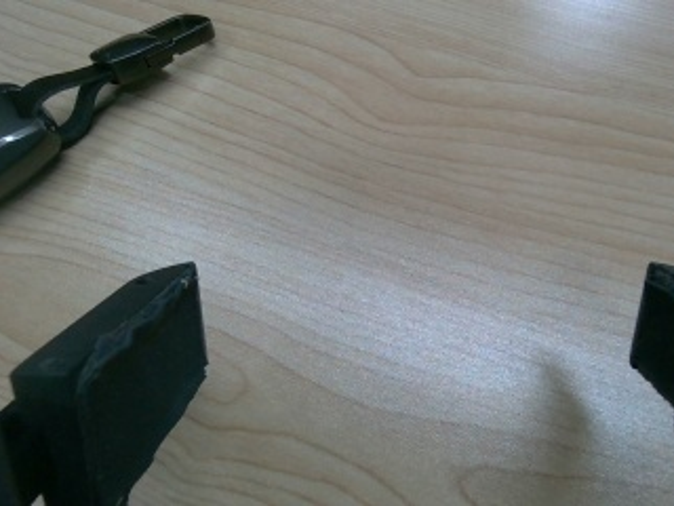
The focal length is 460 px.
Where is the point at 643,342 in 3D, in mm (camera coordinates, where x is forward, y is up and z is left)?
(80, -17, -57)

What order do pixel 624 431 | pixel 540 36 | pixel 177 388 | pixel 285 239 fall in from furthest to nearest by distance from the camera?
pixel 540 36, pixel 285 239, pixel 624 431, pixel 177 388

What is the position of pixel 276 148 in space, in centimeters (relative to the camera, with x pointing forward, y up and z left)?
(15.2, 3.4, 1.9)

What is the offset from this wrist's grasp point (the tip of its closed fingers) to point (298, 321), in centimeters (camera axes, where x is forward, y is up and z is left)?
(1.3, -1.2, 2.9)

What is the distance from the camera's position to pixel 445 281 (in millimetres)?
126

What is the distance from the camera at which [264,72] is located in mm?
169

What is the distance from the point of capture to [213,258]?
0.135m

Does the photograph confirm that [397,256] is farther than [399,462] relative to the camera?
Yes

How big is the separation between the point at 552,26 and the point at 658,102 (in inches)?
1.96

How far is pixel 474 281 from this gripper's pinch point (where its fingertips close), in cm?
2.4

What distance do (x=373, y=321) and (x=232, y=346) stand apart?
38 mm

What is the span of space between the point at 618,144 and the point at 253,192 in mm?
119

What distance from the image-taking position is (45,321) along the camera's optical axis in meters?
0.131

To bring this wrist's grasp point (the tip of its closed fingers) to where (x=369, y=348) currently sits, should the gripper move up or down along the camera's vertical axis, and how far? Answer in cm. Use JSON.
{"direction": "down", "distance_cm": 1.8}

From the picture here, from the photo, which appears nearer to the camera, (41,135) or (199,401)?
(199,401)

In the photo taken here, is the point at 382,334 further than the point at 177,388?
Yes

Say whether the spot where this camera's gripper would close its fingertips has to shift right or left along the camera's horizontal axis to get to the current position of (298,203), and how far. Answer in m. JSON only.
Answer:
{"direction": "left", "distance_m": 0.030}

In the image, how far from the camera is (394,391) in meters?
0.114

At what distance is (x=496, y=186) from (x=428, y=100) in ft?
0.136

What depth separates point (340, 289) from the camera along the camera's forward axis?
127 mm

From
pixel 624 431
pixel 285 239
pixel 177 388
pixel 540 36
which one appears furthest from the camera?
pixel 540 36

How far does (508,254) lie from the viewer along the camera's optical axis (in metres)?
0.128

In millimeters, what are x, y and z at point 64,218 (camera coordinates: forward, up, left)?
(146, 11, 83)

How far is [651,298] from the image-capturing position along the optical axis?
7.7 cm

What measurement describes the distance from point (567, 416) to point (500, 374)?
1.8cm

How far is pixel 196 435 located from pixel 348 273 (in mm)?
56

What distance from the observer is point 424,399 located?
11.2 centimetres
